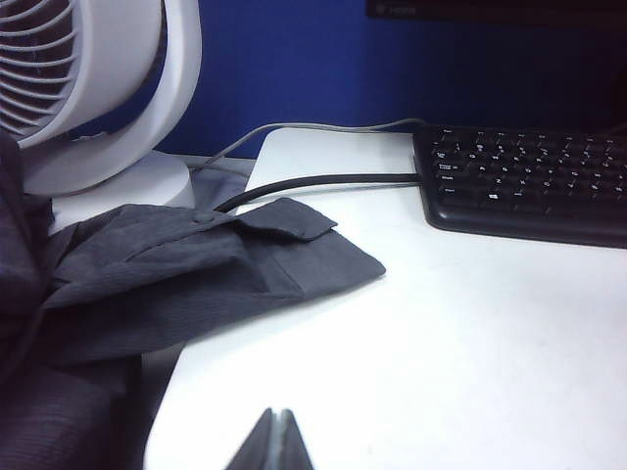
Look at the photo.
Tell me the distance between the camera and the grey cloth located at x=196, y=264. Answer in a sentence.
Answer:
It's about 21.5 centimeters away.
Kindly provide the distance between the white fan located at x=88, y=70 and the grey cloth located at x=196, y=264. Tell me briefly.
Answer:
Approximately 14.0 centimeters.
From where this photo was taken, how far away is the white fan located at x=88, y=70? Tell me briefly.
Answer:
Around 25.9 centimeters.
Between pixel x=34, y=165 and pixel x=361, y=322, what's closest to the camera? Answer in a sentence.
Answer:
Pixel x=361, y=322 is nearer.
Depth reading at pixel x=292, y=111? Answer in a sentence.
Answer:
That's 51.5 centimeters.
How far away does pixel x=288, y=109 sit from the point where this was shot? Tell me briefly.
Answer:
Looks like 51.4 centimeters.
